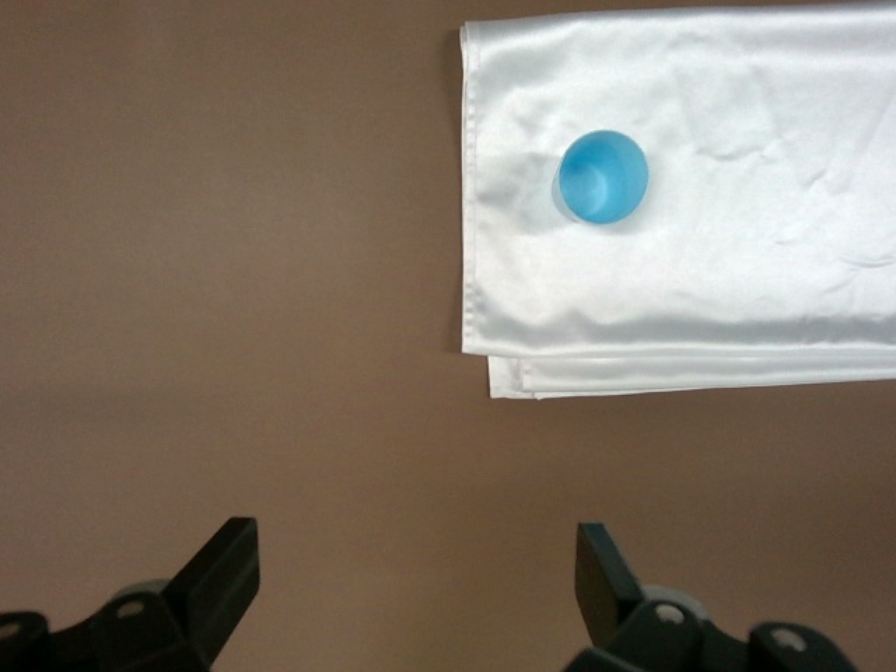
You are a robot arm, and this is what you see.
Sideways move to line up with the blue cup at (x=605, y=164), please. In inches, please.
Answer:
6.0 to the right
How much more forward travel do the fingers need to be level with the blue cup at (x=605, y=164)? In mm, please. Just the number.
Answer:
360
